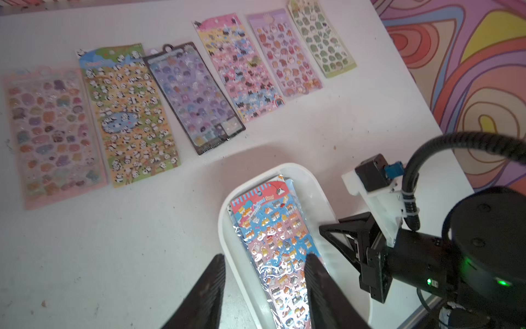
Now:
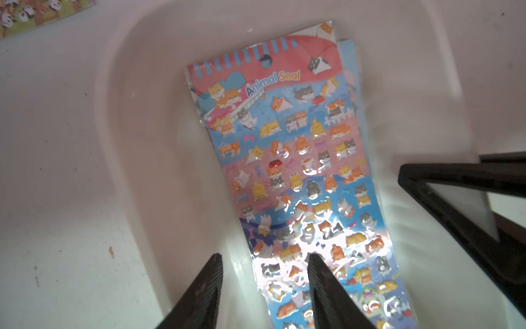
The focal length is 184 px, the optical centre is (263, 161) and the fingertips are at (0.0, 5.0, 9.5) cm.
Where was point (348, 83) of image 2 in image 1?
[292, 195]
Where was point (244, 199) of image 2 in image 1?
[258, 257]
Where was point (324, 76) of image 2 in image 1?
[282, 195]
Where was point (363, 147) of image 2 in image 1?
[303, 221]
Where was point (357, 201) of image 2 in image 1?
[306, 246]
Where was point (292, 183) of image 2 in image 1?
[278, 244]
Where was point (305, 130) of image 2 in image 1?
[279, 219]
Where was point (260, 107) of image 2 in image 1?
[260, 213]
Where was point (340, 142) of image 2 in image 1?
[294, 221]
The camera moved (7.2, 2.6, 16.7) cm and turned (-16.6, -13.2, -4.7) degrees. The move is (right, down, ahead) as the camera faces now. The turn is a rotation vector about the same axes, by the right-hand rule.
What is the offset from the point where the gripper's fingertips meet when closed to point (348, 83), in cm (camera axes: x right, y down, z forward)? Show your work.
Same point in image 1: (292, 195)
Lens distortion: small, but non-square pixels can throw off triangulation
Estimated depth: about 12.2 cm
Right of the camera: about 5.7 cm
Down from the camera: about -4.9 cm
Offset = (right, down, depth) - fingertips = (5.7, -4.9, 12.2) - (0.0, 5.0, 9.5) = (5.7, -9.9, 2.7) cm
If I closed now, would that point be between the fingertips? no
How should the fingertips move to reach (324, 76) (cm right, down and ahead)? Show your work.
Same point in image 1: (282, 195)
Lens distortion: small, but non-square pixels can throw off triangulation
Estimated depth: about 12.0 cm
Right of the camera: about 4.0 cm
Down from the camera: about -5.2 cm
Offset = (right, down, depth) - fingertips = (4.0, -5.2, 12.0) - (0.0, 5.0, 9.5) = (4.0, -10.2, 2.5) cm
If I closed now, would that point be between the fingertips? no
